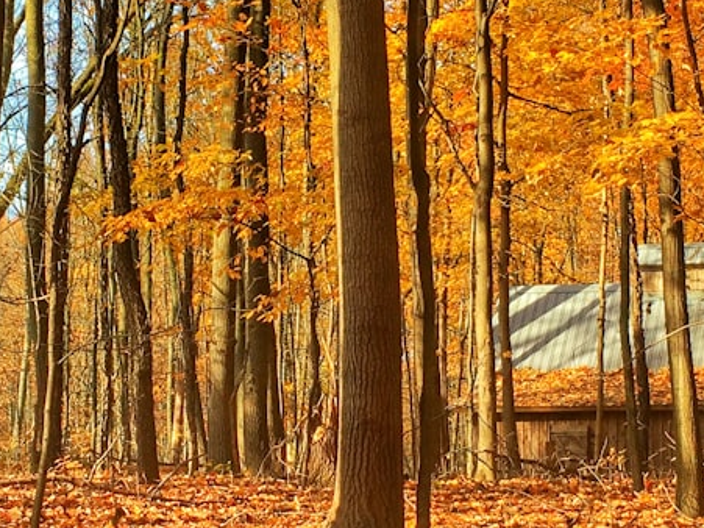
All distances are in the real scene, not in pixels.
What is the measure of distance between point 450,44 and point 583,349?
28.5 ft

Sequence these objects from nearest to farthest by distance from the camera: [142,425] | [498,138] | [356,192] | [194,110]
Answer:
[356,192] → [142,425] → [498,138] → [194,110]

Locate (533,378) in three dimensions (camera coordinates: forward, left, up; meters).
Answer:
(23.31, -3.60, -2.28)

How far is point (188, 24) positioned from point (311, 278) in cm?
361

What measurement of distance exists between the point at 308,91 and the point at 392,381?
853 centimetres

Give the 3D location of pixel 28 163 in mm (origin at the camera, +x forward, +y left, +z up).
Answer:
(9554, 2604, 812)

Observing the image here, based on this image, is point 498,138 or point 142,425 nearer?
point 142,425

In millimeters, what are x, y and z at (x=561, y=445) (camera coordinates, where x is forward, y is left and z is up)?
(21412, -3825, -3324)

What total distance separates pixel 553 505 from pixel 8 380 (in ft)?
134

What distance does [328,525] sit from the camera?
8.94m

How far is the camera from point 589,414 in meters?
21.4

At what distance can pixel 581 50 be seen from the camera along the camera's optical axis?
1460 centimetres

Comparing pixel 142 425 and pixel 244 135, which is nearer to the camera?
pixel 142 425

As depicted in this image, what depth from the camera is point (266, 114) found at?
1633 cm

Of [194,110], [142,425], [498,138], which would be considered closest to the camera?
[142,425]

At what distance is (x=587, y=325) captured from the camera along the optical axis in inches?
962

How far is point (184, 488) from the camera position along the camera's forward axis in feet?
42.8

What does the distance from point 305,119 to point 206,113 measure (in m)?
7.71

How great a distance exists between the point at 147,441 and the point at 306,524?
3344mm

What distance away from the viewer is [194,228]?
16115 mm

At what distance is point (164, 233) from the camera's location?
15504 millimetres

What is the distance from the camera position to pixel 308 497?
12249mm

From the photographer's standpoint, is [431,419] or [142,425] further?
[142,425]
